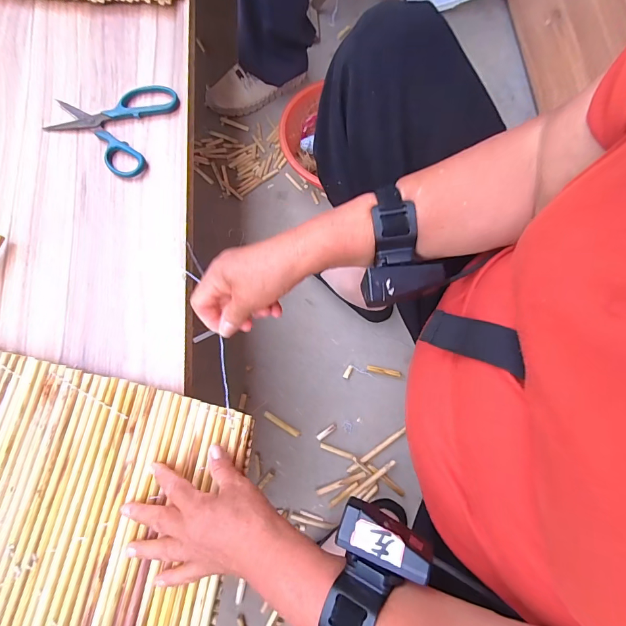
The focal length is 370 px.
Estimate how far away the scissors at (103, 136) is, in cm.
50.7
